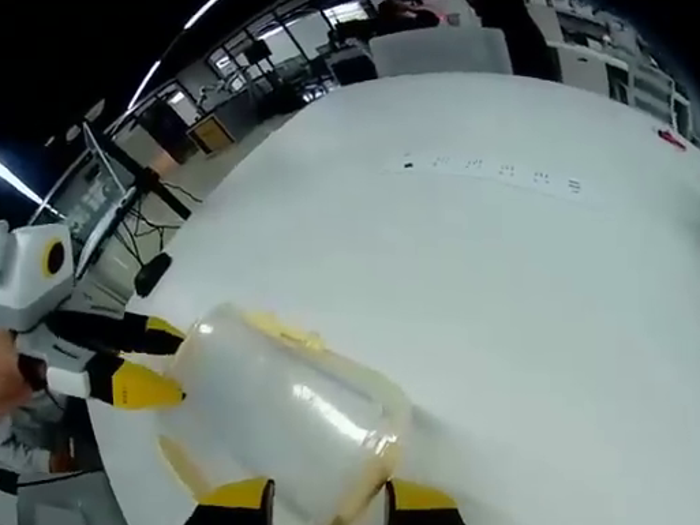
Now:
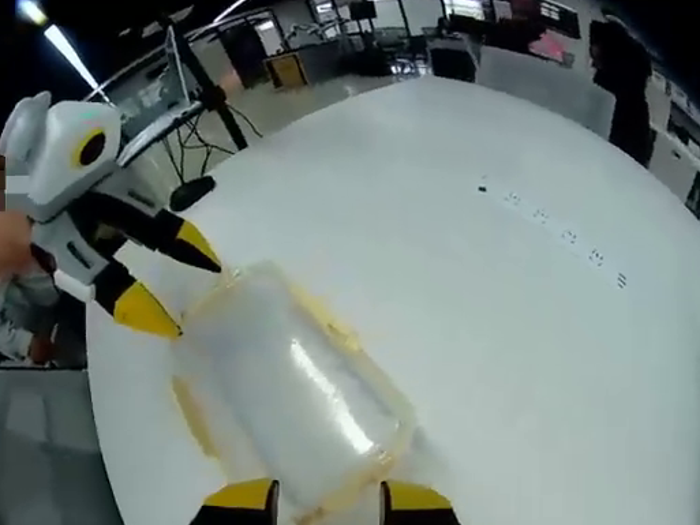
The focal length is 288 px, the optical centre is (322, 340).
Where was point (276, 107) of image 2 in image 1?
[209, 171]
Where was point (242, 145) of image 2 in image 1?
[185, 214]
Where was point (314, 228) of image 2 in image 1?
[266, 265]
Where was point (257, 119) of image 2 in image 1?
[193, 188]
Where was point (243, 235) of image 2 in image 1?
[206, 296]
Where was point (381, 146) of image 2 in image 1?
[306, 168]
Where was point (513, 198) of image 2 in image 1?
[441, 161]
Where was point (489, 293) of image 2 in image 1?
[448, 255]
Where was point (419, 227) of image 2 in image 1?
[361, 224]
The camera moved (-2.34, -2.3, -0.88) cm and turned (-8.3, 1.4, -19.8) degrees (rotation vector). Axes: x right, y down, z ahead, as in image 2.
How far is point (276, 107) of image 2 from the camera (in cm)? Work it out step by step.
In image 1: (209, 171)
Lens distortion: too large to triangulate
Depth ≈ 262.7 cm
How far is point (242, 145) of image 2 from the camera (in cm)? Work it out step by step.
In image 1: (185, 214)
Lens distortion: too large to triangulate
Depth ≈ 71.9 cm
